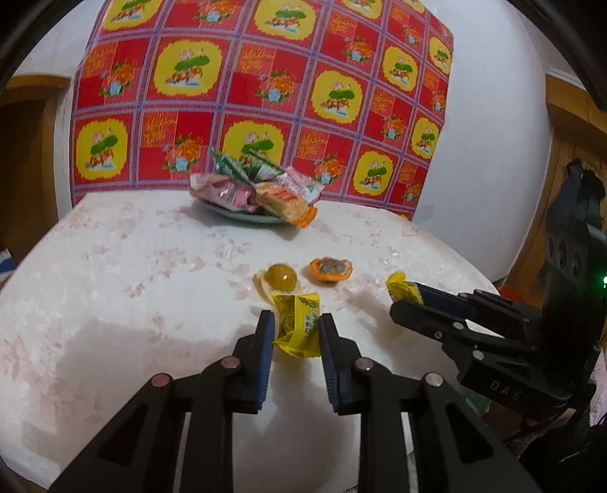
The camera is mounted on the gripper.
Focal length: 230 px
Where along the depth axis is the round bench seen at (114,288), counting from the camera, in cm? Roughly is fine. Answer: 14
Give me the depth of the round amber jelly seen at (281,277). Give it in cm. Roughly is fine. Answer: 18
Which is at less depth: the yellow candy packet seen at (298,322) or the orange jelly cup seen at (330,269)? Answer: yellow candy packet
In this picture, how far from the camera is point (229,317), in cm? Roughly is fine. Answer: 15
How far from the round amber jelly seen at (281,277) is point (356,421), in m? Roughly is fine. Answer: 0.11
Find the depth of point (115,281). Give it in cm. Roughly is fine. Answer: 14
